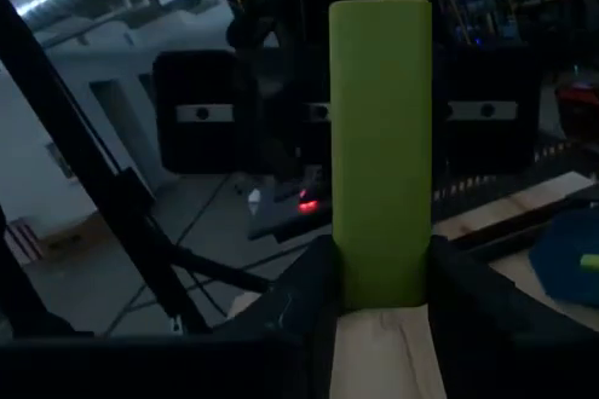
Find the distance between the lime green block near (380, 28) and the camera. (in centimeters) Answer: 9 cm.
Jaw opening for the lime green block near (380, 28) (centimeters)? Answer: 2 cm.
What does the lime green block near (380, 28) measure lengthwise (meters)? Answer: 0.07 m.
